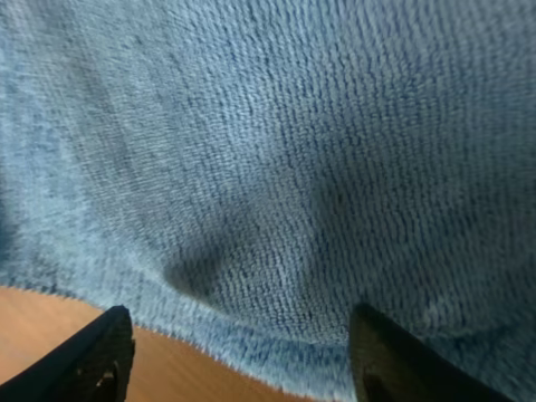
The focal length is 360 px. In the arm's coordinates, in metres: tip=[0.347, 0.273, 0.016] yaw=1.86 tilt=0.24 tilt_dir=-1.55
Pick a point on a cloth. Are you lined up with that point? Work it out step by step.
Cloth: pixel (252, 165)
Going straight down, the gripper lands at: (251, 286)
Offset right in the image ≈ 0.000 m
Offset up in the image ≈ 0.039 m
Image right, in the arm's axes = (cos(yaw), sin(yaw)) = (cos(1.86), sin(1.86)) = (-0.285, 0.958)
Image up, in the arm's axes = (-sin(yaw), cos(yaw)) = (-0.958, -0.285)
Move = offset right * image right + offset up * image up = 0.000 * (-0.285, 0.958) + 0.039 * (-0.958, -0.285) = (-0.037, -0.011) m
Target = tip + move = (0.347, 0.273) + (-0.037, -0.011) = (0.310, 0.262) m
Length of the move = sqrt((-0.037)^2 + (-0.011)^2) = 0.039 m
Lined up (within 0.02 m)? 0.039 >= 0.02, so no
